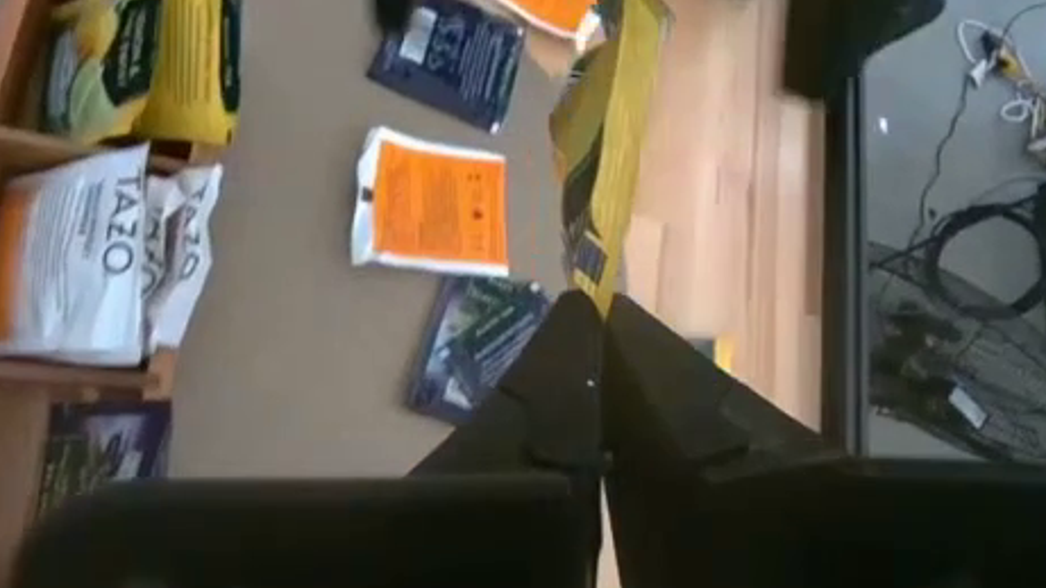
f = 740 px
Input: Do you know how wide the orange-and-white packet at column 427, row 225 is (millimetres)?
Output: It measures about 75mm.
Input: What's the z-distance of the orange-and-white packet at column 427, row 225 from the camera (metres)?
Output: Its depth is about 0.356m.
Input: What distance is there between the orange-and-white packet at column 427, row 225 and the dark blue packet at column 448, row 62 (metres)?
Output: Straight line: 0.089m.
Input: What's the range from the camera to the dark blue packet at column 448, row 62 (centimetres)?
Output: I'd estimate 38.4cm.
